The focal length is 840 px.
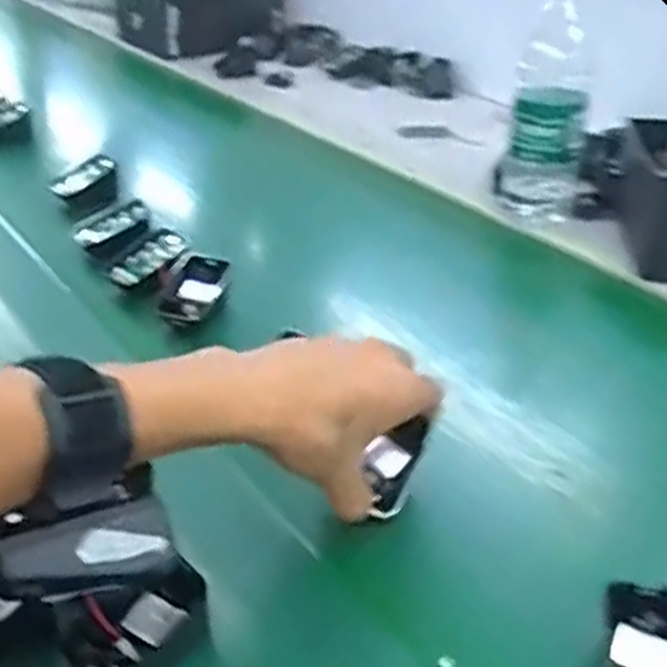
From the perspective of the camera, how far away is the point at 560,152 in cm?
78.6

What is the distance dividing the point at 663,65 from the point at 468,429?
36.07 inches

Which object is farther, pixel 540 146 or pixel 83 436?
pixel 540 146

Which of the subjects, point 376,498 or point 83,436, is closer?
point 83,436

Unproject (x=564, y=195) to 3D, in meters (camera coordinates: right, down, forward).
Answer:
(0.227, -0.136, 0.839)

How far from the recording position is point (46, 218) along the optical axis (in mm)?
1139

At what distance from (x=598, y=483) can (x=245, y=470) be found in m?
0.227

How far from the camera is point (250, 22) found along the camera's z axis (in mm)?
1519

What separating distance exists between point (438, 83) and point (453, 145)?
0.209 m

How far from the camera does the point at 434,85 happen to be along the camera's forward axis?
1.256m

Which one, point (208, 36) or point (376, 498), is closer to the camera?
point (376, 498)

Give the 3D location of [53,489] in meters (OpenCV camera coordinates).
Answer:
(-0.108, 0.060, 0.319)

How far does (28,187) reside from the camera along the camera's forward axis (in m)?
1.097

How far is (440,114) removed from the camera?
3.705 feet

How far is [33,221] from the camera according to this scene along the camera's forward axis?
1.140m

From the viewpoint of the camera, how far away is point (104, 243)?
2.442 feet

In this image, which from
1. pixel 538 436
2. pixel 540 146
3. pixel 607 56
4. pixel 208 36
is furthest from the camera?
pixel 208 36

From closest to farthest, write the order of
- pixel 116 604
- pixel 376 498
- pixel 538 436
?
1. pixel 116 604
2. pixel 376 498
3. pixel 538 436

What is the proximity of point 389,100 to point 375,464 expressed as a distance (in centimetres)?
92.3

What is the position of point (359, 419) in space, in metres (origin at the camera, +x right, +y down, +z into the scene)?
(0.013, 0.043, 0.414)

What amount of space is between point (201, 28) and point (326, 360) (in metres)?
1.241

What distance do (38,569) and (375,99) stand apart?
1125 millimetres

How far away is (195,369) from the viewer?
37.3 cm
